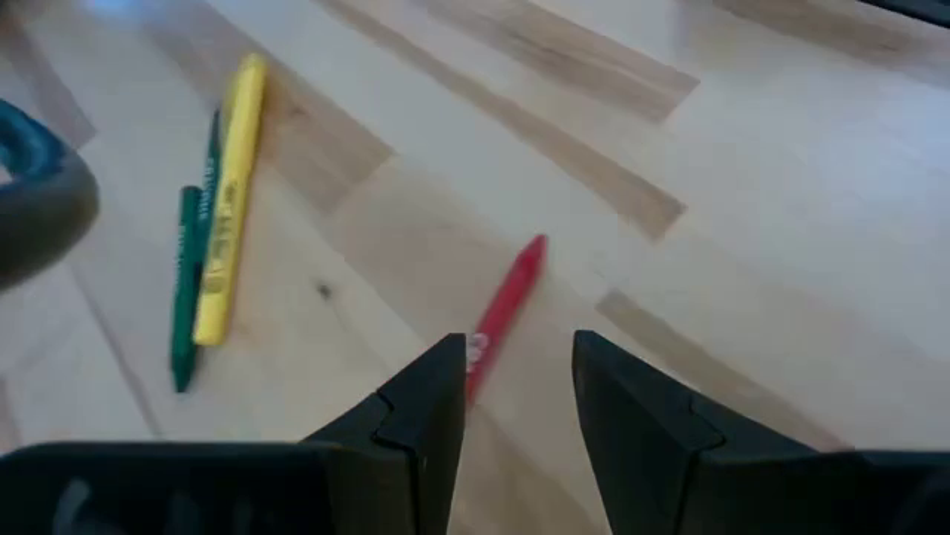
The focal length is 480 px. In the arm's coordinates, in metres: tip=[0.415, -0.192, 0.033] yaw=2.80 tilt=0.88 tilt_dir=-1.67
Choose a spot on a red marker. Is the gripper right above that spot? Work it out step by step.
Red marker: pixel (499, 309)
Where the gripper would land: (547, 393)
Offset right in the image ≈ -0.012 m
Offset up in the image ≈ 0.025 m
Image right, in the arm's axes = (cos(yaw), sin(yaw)) = (cos(2.80), sin(2.80)) = (-0.942, 0.335)
Image up, in the arm's axes = (-sin(yaw), cos(yaw)) = (-0.335, -0.942)
Move = offset right × image right + offset up × image up = -0.012 × (-0.942, 0.335) + 0.025 × (-0.335, -0.942) = (0.003, -0.028) m
New position = tip + move = (0.415, -0.192) + (0.003, -0.028) = (0.418, -0.220) m
Distance to move = √(0.003² + (-0.028)²) = 0.028 m
Lined up (within 0.02 m)? 0.028 ≥ 0.02, so no
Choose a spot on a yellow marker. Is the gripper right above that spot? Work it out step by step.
Yellow marker: pixel (230, 216)
Where the gripper would land: (547, 393)
Offset right in the image ≈ -0.118 m
Offset up in the image ≈ 0.075 m
Image right, in the arm's axes = (cos(yaw), sin(yaw)) = (cos(2.80), sin(2.80)) = (-0.942, 0.335)
Image up, in the arm's axes = (-sin(yaw), cos(yaw)) = (-0.335, -0.942)
Move = offset right × image right + offset up × image up = -0.118 × (-0.942, 0.335) + 0.075 × (-0.335, -0.942) = (0.086, -0.110) m
New position = tip + move = (0.415, -0.192) + (0.086, -0.110) = (0.501, -0.302) m
Distance to move = √(0.086² + (-0.110)²) = 0.140 m
Lined up (within 0.02 m)? 0.140 ≥ 0.02, so no
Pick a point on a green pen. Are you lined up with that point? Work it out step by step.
Green pen: pixel (187, 283)
Where the gripper would land: (547, 393)
Offset right in the image ≈ -0.133 m
Offset up in the image ≈ 0.048 m
Image right, in the arm's axes = (cos(yaw), sin(yaw)) = (cos(2.80), sin(2.80)) = (-0.942, 0.335)
Image up, in the arm's axes = (-sin(yaw), cos(yaw)) = (-0.335, -0.942)
Move = offset right × image right + offset up × image up = -0.133 × (-0.942, 0.335) + 0.048 × (-0.335, -0.942) = (0.109, -0.090) m
New position = tip + move = (0.415, -0.192) + (0.109, -0.090) = (0.524, -0.282) m
Distance to move = √(0.109² + (-0.090)²) = 0.141 m
Lined up (within 0.02 m)? 0.141 ≥ 0.02, so no
